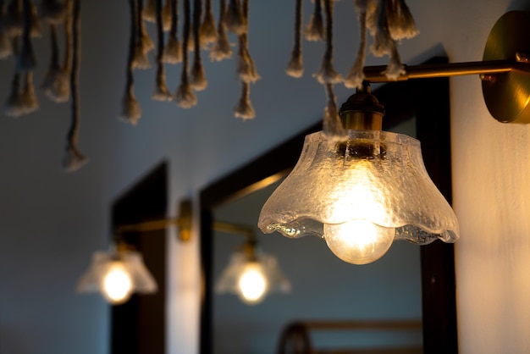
* **the brass rod at x=447, y=70 width estimate:** 1.0 centimetres
